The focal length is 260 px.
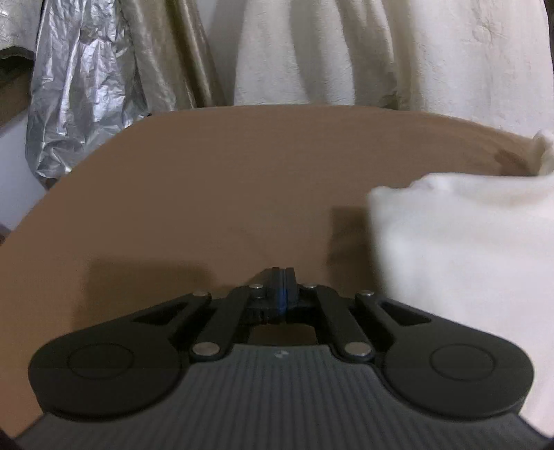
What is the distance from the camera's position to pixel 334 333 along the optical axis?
0.070 m

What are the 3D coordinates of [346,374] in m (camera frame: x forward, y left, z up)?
(0.051, -0.015, -0.033)

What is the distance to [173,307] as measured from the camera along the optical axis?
0.272 ft

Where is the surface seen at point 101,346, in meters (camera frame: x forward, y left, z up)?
(0.056, 0.052, -0.034)

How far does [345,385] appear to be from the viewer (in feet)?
0.161

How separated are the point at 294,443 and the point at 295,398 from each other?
1.1cm

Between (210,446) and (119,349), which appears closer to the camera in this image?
(210,446)

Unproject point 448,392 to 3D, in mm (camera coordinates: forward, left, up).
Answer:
(42, -40, -39)

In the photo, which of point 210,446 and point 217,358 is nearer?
point 210,446

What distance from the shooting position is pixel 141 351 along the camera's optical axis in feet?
0.191

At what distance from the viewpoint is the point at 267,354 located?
0.062 metres

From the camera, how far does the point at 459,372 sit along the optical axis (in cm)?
4.7

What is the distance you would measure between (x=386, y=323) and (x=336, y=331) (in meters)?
0.016

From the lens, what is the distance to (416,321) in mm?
72

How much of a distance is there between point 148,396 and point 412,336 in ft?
0.229

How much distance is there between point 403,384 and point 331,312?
0.123 feet

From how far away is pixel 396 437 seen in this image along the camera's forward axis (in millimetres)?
34

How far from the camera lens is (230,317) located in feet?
0.258

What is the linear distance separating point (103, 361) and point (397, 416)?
0.244 feet
